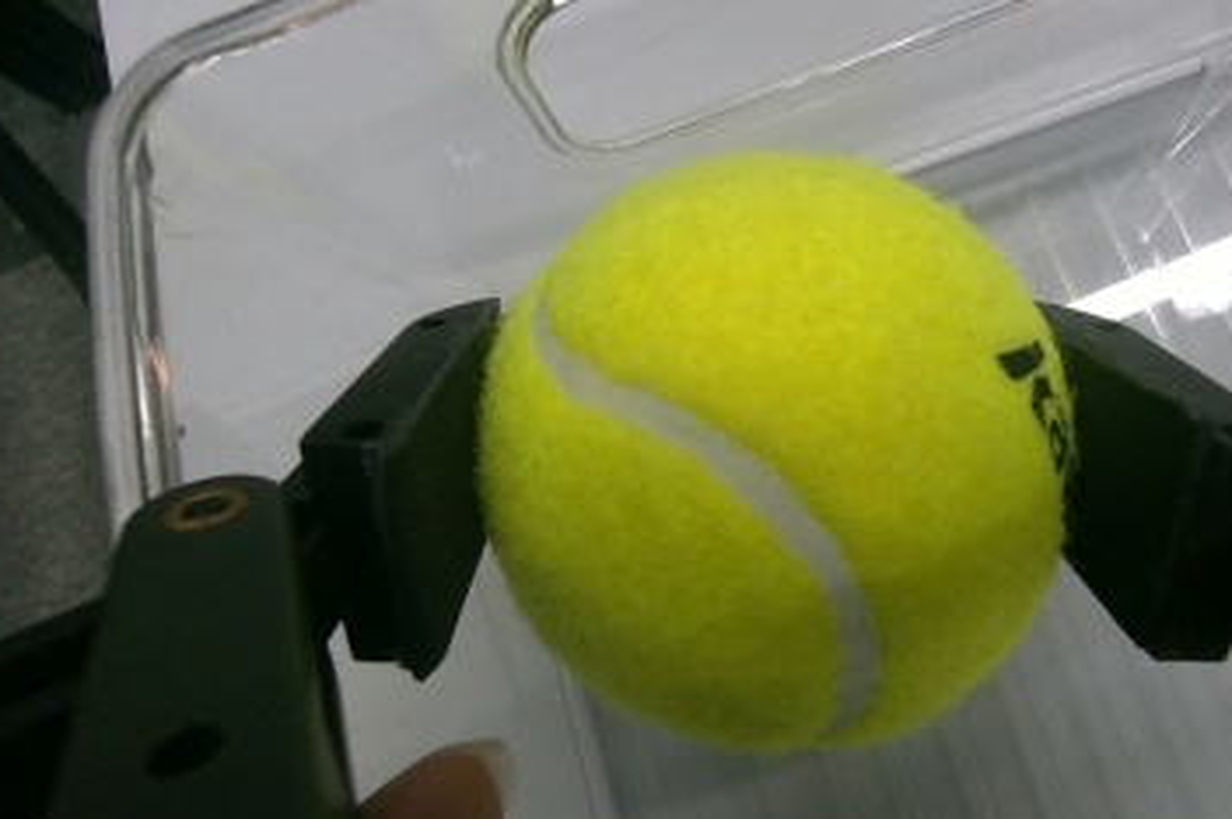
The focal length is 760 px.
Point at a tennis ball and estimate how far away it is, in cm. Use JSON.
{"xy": [775, 428], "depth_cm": 7.1}
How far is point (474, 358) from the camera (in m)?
0.094
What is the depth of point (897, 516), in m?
0.073
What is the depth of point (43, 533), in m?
0.906
